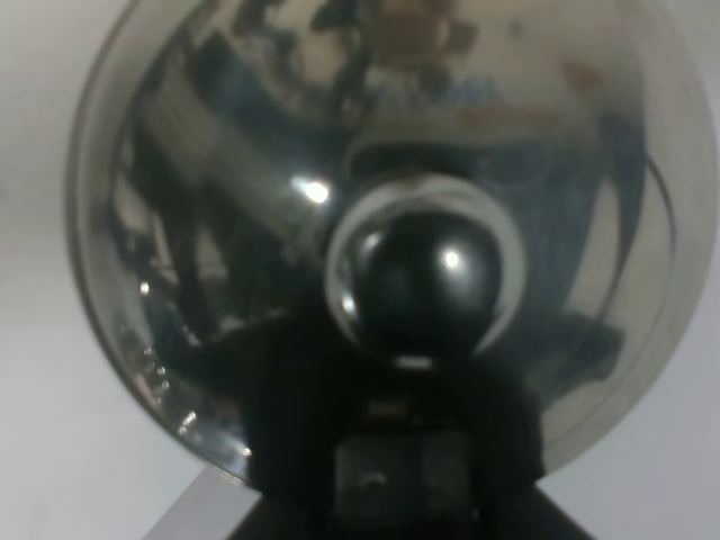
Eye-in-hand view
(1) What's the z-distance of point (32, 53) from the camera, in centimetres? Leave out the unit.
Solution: 17.8
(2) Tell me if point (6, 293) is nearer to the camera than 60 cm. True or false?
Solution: true
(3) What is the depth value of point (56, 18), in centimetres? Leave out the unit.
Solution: 17.5
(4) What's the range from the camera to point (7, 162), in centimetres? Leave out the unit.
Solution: 19.8
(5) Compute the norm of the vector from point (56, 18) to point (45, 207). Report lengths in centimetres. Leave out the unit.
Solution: 6.6
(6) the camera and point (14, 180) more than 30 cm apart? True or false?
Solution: false
